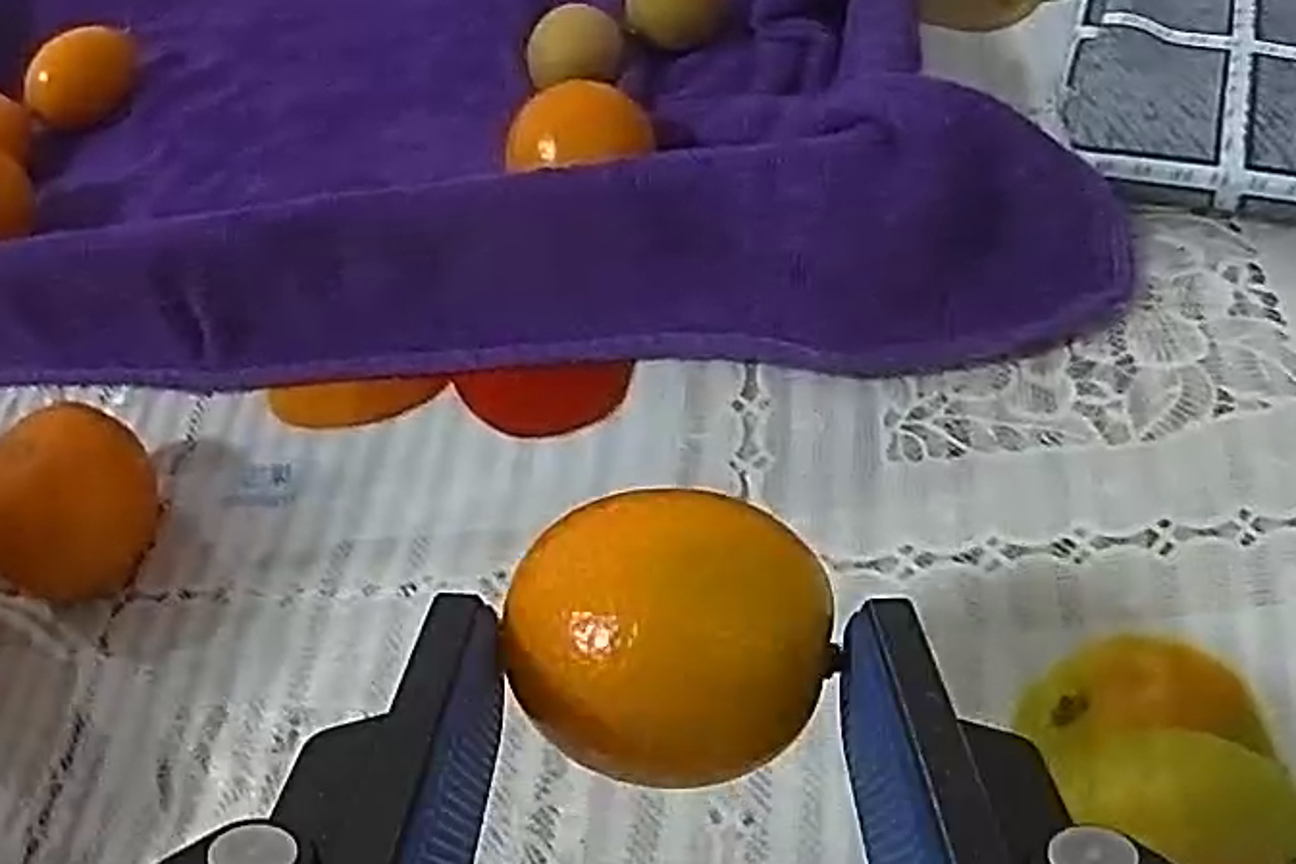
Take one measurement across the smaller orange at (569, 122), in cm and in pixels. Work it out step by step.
Physical size ≈ 2.9 cm
Edge pixels: (509, 130), (645, 114)
Size in pixels = √((645 - 509)² + (130 - 114)²) = 137 px
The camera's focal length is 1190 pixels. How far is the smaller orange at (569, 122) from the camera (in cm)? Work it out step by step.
Distance = focal length × physical size / size in pixels = 1190 × 2.9 / 137 = 25.2 cm
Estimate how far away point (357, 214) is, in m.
0.23
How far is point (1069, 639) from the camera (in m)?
0.17
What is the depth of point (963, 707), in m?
0.17
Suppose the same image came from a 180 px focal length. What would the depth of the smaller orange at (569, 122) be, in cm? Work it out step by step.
Distance = focal length × physical size / size in pixels = 180 × 2.9 / 137 = 3.8 cm
